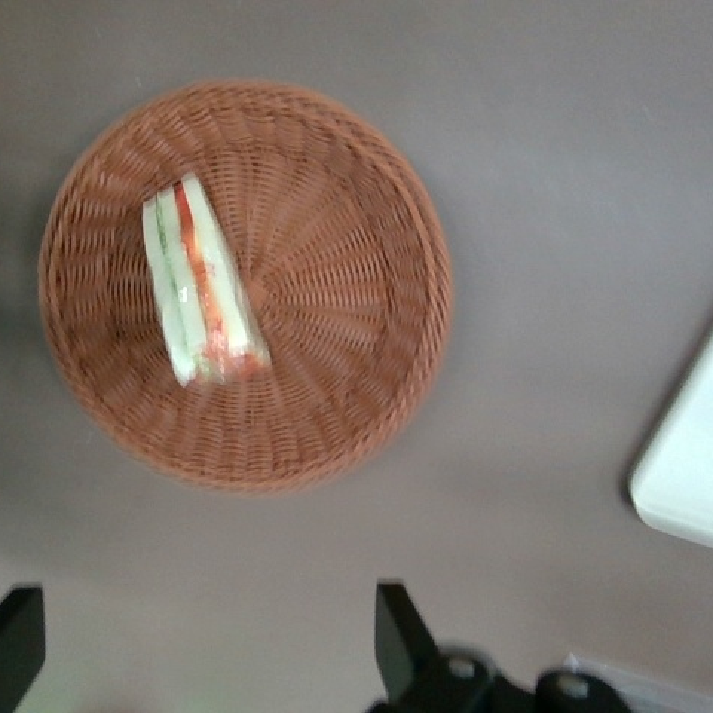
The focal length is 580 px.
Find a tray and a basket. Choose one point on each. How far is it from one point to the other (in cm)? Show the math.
Tray: pixel (710, 446), depth ≈ 47.8 cm
Basket: pixel (363, 297), depth ≈ 44.3 cm
Offset in the image plane ≈ 31.9 cm
Depth offset = 47.8 - 44.3 = 3.5 cm
Straight-line distance = sqrt(offset in the image plane^2 + depth offset^2) = sqrt(31.9^2 + 3.5^2) = 32.1 cm
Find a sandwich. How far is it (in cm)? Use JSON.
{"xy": [204, 284], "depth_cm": 34.9}
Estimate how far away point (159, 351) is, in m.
0.459
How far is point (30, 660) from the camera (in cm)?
13.5
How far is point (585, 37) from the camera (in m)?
0.400
